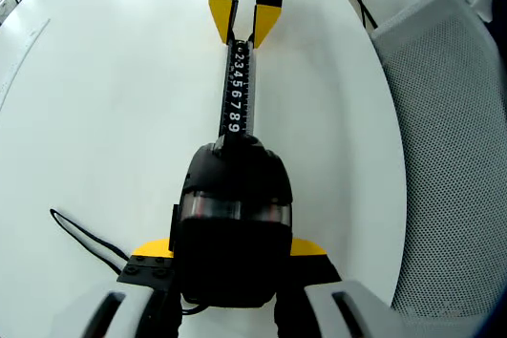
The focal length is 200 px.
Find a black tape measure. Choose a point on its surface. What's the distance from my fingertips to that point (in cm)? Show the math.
Where the fingertips would meet: at (243, 241), depth ≈ 11.6 cm
Black tape measure: at (239, 93), depth ≈ 15.6 cm
Ahead = object depth - fingertip depth = 15.6 - 11.6 = 4.0 cm
Right of the fingertips ≈ -0.2 cm
Down from the fingertips ≈ -10.1 cm
Straight-line distance = sqrt(ahead^2 + right^2 + down^2) = sqrt(4.0^2 + (-0.2)^2 + (-10.1)^2) = 10.9 cm
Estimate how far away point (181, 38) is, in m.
0.184
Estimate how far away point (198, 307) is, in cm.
10.9
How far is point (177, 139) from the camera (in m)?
0.152
